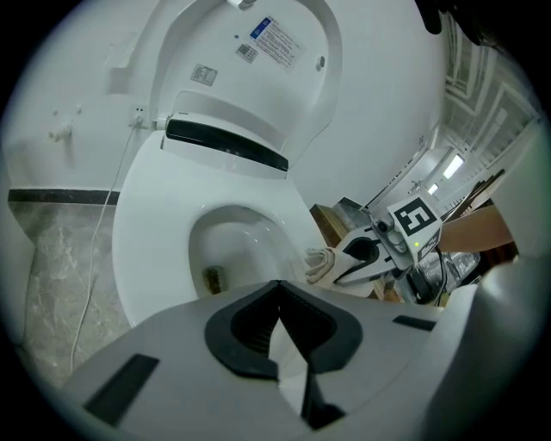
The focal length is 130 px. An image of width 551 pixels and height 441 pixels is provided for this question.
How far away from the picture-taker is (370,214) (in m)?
2.393

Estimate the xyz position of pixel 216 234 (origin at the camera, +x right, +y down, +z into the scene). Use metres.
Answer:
(-0.171, 0.044, 0.353)

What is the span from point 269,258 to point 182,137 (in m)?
0.363

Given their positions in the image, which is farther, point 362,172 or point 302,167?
point 362,172

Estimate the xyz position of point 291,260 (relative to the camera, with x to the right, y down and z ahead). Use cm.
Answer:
(3.8, 10.1, 30.8)

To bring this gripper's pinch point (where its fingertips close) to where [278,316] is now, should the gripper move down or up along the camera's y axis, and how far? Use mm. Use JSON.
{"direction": "down", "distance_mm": 34}

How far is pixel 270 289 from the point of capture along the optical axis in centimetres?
9.3

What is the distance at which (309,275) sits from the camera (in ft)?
0.642

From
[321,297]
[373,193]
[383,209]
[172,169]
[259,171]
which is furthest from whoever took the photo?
[383,209]

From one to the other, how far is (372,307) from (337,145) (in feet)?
3.047

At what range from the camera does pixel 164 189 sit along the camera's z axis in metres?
0.147

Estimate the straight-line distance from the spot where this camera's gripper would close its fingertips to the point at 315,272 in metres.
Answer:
0.098

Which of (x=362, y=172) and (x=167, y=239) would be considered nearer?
(x=167, y=239)

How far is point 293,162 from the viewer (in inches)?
14.74

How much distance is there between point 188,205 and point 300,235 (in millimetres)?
223

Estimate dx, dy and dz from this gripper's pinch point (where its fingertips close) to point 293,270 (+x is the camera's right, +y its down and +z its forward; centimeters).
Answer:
(3.4, 7.3, 19.2)

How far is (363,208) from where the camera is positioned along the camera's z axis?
7.298ft

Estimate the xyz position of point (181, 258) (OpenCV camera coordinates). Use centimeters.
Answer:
(-10.9, 4.6, 12.7)

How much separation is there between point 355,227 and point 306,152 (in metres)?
0.946

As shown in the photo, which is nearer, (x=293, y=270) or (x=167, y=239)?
(x=167, y=239)

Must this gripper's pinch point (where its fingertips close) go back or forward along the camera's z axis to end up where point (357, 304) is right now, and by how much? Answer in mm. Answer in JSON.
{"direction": "back", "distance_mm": 50}

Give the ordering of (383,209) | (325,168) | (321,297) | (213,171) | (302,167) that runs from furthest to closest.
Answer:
(383,209)
(325,168)
(302,167)
(213,171)
(321,297)

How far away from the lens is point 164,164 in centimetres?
15.7

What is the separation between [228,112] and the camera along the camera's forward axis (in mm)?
242

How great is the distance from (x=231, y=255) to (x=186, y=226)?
0.251 metres

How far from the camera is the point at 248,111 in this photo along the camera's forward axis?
0.258 m

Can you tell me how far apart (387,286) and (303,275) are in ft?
3.890
